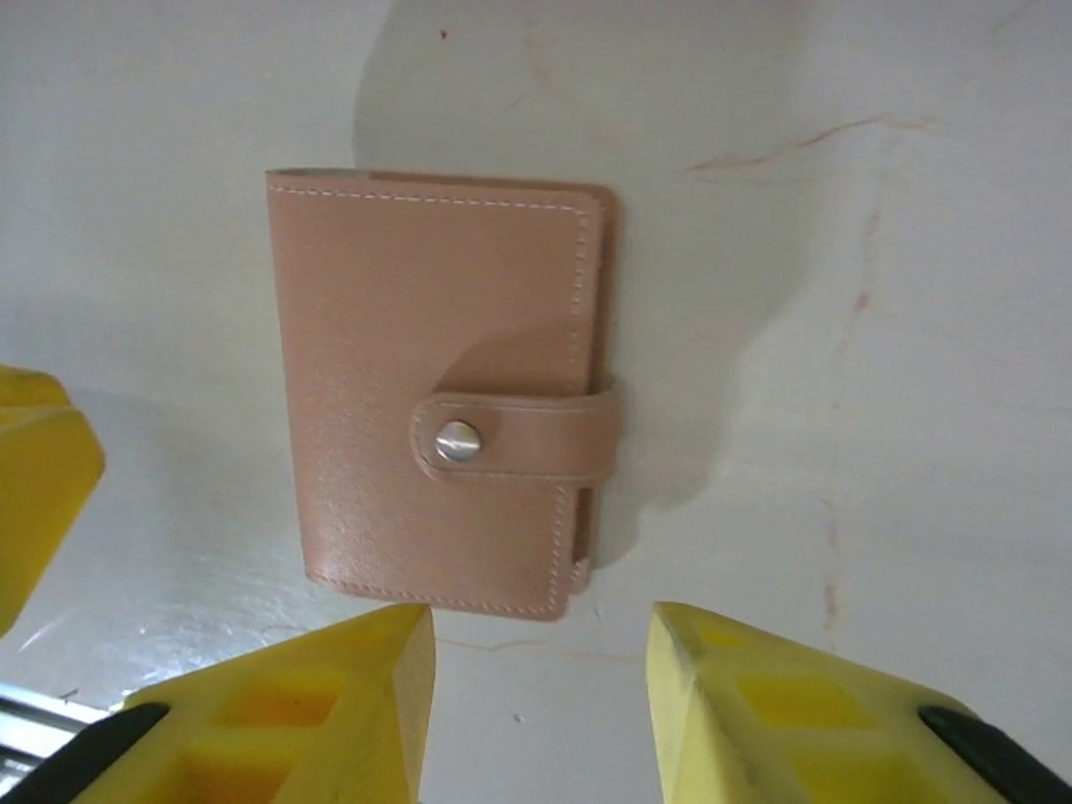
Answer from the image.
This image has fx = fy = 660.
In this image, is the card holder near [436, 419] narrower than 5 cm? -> no
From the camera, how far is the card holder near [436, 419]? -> The camera sees the card holder near [436, 419] at a depth of 5.7 in.
